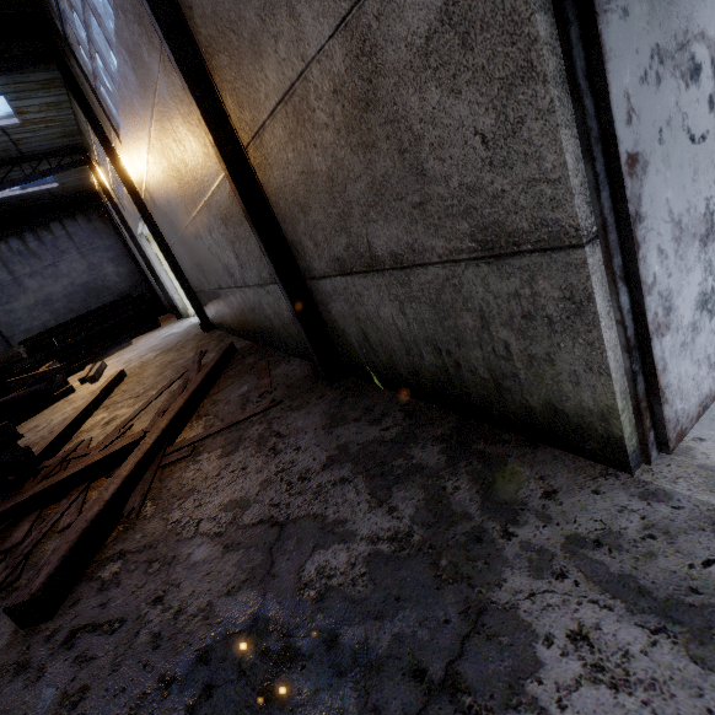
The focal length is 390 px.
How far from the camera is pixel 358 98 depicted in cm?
212

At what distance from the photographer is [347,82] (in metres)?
2.12

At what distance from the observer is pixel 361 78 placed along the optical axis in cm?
202

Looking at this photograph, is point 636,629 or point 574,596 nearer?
point 636,629

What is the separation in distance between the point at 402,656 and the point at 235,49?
12.7ft

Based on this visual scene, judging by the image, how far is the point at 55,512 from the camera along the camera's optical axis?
4.01 metres

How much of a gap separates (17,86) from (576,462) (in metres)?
15.6

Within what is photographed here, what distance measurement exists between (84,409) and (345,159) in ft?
24.9

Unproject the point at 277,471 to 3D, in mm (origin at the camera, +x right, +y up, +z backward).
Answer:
(-673, -935, -3267)

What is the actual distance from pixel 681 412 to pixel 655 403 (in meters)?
0.21

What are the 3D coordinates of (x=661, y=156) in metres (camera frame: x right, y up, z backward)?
(1.26, 0.84, -1.65)

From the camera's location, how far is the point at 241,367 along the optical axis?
21.3 feet

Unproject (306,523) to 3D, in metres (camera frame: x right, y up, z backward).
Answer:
(-0.34, -1.07, -2.57)

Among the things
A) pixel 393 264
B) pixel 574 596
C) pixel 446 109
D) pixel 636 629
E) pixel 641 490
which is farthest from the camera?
pixel 393 264

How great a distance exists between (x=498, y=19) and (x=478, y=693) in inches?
95.0

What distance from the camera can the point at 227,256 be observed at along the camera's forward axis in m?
5.99

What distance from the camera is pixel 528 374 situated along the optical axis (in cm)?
219

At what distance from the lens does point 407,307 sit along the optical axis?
110 inches

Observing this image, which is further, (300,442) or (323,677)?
(300,442)

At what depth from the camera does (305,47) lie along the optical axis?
223 cm

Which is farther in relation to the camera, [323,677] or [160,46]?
[160,46]

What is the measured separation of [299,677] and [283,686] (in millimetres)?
76

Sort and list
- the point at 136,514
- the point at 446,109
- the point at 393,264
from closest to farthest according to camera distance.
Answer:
the point at 446,109
the point at 393,264
the point at 136,514
